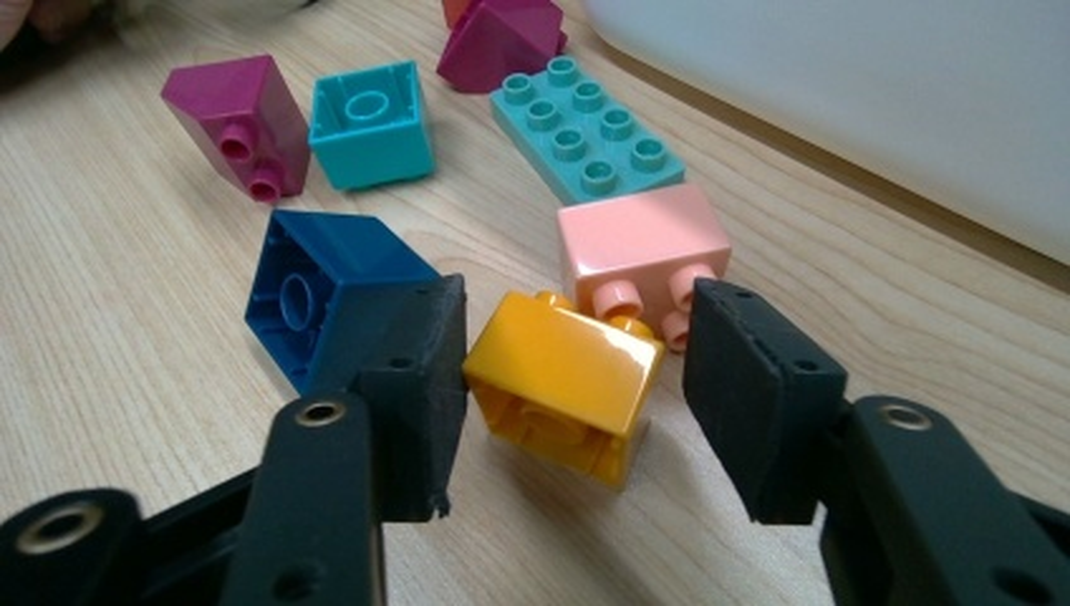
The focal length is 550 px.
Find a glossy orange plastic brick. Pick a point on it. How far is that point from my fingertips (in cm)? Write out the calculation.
Where the fingertips would meet: at (577, 334), depth: about 11.2 cm
Glossy orange plastic brick: at (558, 367), depth: about 8.0 cm
Ahead = object depth - fingertip depth = 8.0 - 11.2 = -3.2 cm
Right of the fingertips: about -0.5 cm
Down from the fingertips: about 0.3 cm
Distance = sqrt(ahead^2 + right^2 + down^2) = sqrt((-3.2)^2 + (-0.5)^2 + 0.3^2) = 3.3 cm
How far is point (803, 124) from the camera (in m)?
0.147
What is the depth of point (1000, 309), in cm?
12.7
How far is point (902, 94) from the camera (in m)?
0.123
